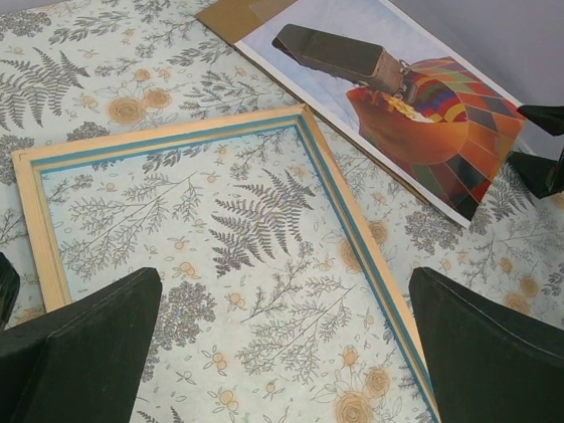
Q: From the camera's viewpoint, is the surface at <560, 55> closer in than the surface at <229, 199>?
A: no
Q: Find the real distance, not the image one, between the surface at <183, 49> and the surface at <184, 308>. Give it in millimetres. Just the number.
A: 339
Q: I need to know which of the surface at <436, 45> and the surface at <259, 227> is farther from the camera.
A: surface at <436, 45>
